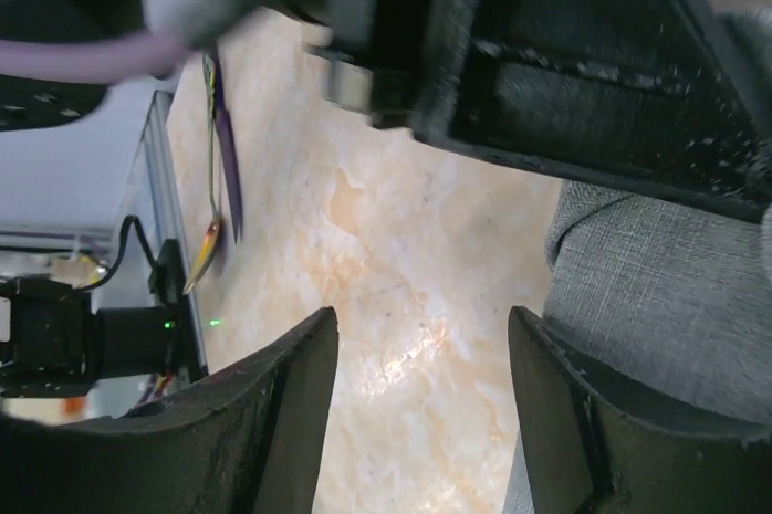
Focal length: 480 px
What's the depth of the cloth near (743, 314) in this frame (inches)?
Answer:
Approximately 4.4 inches.
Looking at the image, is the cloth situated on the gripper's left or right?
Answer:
Right.
